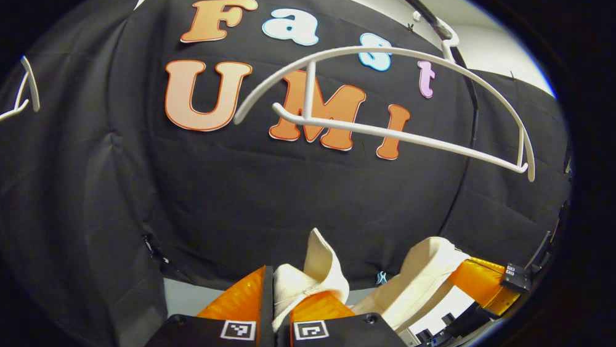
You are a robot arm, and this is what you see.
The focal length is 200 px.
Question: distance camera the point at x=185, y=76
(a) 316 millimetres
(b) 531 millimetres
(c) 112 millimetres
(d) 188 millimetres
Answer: b

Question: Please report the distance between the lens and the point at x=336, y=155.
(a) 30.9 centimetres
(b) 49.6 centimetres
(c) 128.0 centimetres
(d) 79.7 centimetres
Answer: d

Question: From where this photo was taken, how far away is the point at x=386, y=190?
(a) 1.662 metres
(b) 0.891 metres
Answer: b

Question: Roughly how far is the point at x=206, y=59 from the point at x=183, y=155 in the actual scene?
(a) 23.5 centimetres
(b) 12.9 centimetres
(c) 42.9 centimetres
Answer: c

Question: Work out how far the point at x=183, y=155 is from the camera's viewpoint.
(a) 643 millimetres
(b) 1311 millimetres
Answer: a

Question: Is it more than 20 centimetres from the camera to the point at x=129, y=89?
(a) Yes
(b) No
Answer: a

